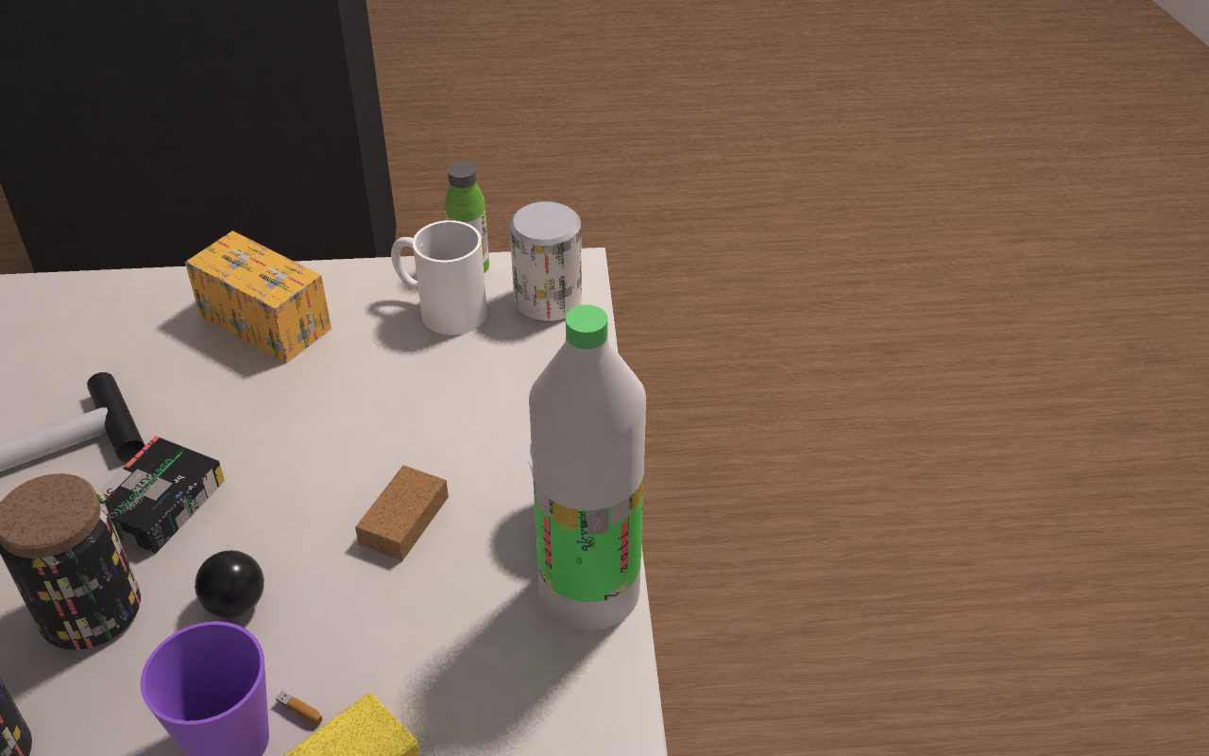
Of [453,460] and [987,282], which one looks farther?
[987,282]

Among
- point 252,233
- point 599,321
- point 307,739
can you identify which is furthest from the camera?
point 252,233

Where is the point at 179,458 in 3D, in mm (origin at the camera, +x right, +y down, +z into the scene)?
(-395, 75, 1198)

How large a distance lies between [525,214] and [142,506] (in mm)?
476

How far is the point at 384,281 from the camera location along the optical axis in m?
1.43

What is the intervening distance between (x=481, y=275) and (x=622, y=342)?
1.41 metres

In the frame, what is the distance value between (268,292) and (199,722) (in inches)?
20.10

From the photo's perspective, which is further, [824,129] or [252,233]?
[824,129]

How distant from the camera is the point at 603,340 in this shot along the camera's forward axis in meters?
0.91

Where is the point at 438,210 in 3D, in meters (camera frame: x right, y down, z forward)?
(-0.398, -0.403, 3.093)

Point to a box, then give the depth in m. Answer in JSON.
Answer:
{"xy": [259, 296], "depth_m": 1.298}

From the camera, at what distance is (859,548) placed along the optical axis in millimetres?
2338

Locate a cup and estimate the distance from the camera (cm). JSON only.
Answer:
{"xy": [209, 688], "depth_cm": 101.4}

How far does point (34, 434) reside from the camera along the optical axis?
1225mm

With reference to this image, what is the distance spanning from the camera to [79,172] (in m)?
2.42

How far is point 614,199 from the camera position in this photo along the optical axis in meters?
3.12

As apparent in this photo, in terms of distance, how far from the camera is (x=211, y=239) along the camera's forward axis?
8.374 ft

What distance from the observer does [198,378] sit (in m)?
1.32

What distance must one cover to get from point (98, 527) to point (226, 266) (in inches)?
15.32
